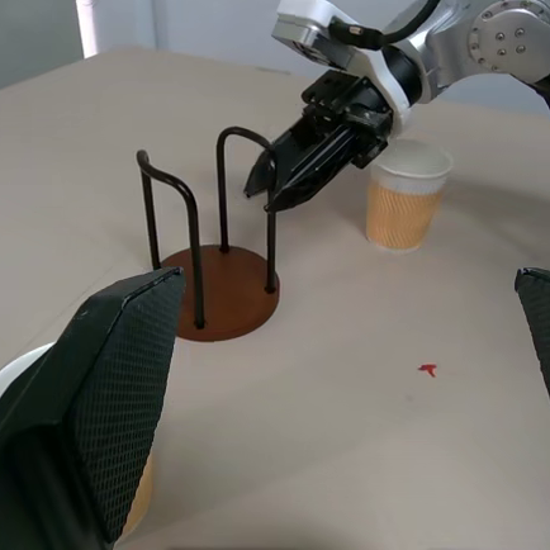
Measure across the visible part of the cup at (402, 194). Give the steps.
Real span ≈ 6.1 cm
Edges: (369, 184), (437, 206)
Span in the image = √((437 - 369)² + (206 - 184)²) = 71 px
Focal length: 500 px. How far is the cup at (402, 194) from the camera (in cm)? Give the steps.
Distance from the camera = focal length × real span / span in the image = 500 × 6.1 / 71 = 43.0 cm
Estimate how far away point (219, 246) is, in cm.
43.3
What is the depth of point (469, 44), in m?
0.338
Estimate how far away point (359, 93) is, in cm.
33.0
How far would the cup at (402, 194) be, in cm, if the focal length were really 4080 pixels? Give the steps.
Distance from the camera = focal length × real span / span in the image = 4080 × 6.1 / 71 = 350.5 cm
